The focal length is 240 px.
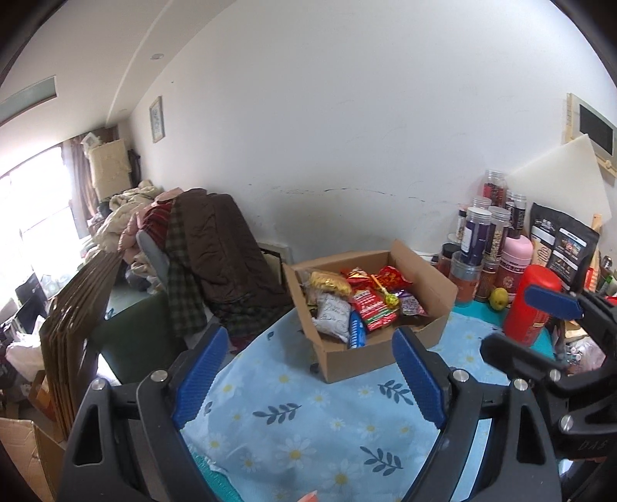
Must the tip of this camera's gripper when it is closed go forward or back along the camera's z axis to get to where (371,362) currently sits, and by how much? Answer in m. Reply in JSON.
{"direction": "forward", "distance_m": 0.213}

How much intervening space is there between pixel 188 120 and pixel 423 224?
4.786 feet

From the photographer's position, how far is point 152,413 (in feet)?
0.171

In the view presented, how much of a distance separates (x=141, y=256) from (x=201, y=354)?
61.57 inches

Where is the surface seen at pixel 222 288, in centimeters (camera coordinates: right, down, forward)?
(-32.3, 10.3, 85.6)

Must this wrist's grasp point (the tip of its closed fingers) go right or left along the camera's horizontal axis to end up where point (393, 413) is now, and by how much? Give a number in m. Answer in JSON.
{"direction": "right", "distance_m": 0.127}

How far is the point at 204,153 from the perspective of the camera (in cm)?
119.7

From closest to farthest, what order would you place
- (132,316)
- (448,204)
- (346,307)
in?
(346,307) < (448,204) < (132,316)

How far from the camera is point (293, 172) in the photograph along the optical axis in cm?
88.8

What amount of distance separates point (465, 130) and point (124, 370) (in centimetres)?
153.3

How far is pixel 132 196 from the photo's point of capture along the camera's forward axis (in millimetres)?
1699

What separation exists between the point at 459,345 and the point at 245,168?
1.082 metres

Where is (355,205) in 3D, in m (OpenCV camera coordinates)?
(0.164, -0.190, 0.788)

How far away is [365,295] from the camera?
0.468 metres

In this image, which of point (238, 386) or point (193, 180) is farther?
point (193, 180)

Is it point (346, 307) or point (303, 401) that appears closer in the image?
point (303, 401)

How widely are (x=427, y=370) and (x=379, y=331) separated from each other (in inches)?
15.42

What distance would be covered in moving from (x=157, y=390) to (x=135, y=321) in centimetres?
99.8

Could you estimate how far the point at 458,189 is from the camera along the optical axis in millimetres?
549

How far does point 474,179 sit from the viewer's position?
0.505 meters

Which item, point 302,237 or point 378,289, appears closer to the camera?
point 378,289

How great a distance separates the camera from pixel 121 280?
129.9cm

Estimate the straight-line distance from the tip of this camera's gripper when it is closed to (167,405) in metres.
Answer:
0.087

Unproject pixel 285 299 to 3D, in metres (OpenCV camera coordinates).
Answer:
(-0.099, 0.167, 1.033)

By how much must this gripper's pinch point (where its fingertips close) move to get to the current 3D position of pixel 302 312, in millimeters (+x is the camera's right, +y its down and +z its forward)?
(-9, 45, 232)

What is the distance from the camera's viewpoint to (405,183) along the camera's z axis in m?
0.647

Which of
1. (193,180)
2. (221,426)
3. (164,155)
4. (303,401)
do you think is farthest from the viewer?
(164,155)
